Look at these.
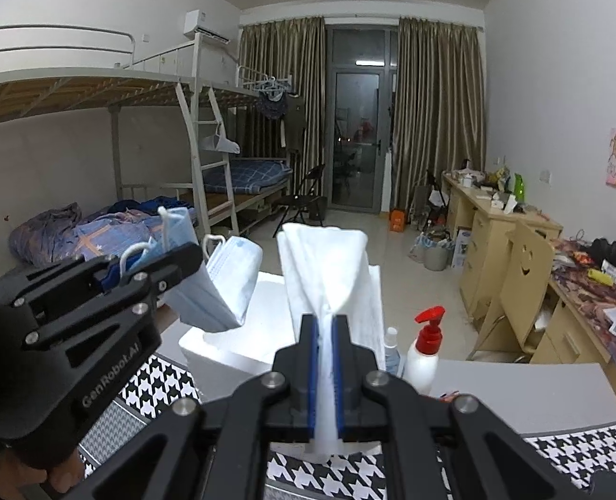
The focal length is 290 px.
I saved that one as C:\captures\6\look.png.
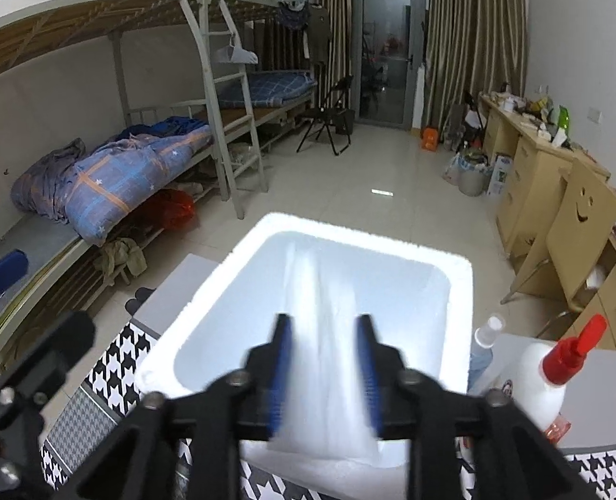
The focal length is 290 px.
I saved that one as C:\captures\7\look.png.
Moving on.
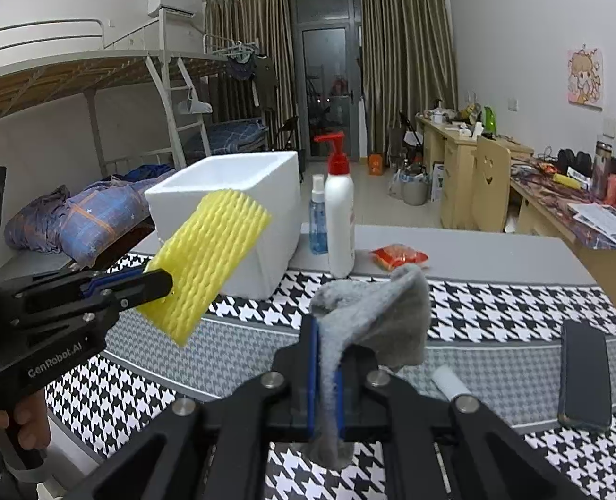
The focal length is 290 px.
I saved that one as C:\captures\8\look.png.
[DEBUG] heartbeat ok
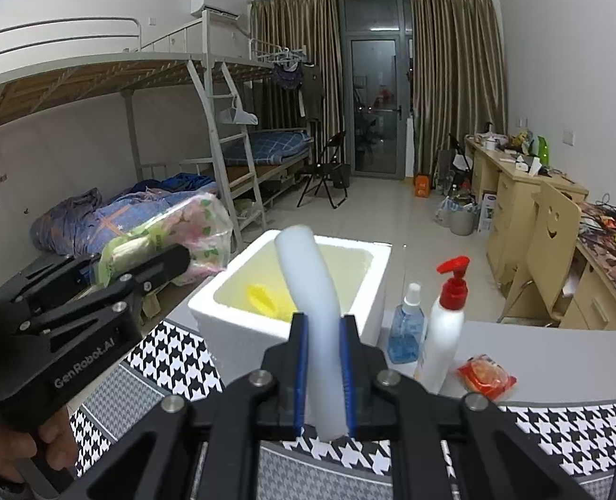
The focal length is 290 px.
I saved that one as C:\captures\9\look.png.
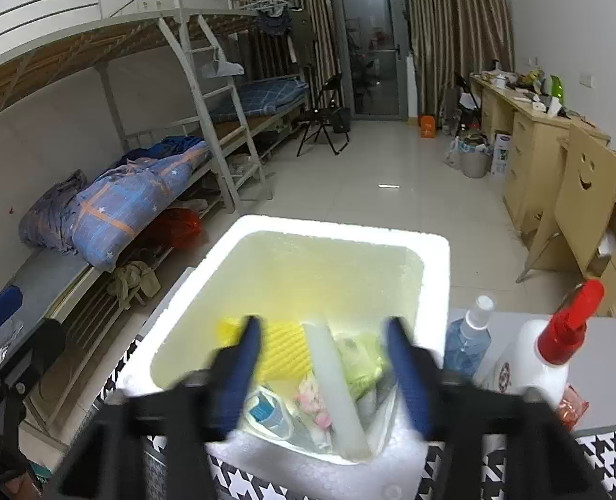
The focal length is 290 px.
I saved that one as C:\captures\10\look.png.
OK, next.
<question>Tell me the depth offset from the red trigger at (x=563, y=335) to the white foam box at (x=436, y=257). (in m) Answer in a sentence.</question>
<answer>The white foam box at (x=436, y=257) sits 0.07 metres further back.</answer>
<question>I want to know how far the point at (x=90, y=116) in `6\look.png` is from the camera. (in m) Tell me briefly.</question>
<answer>Around 1.68 metres.</answer>
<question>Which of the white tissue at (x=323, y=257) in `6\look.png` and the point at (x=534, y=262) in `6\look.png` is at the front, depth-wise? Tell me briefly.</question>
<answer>The white tissue at (x=323, y=257) in `6\look.png`, I think.</answer>
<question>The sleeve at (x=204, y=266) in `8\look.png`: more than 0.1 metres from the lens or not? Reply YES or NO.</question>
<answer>YES</answer>
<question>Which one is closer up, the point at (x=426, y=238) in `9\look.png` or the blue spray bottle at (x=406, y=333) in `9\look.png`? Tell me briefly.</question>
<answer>The blue spray bottle at (x=406, y=333) in `9\look.png`.</answer>
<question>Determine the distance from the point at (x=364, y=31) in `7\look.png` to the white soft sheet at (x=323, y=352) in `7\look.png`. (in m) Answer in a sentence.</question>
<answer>My estimate is 3.79 metres.</answer>
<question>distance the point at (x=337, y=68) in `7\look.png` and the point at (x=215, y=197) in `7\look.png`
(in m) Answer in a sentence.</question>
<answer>I'd say 2.23 metres.</answer>
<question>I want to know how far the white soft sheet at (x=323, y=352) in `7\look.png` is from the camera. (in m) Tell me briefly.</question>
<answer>Close to 0.13 metres.</answer>
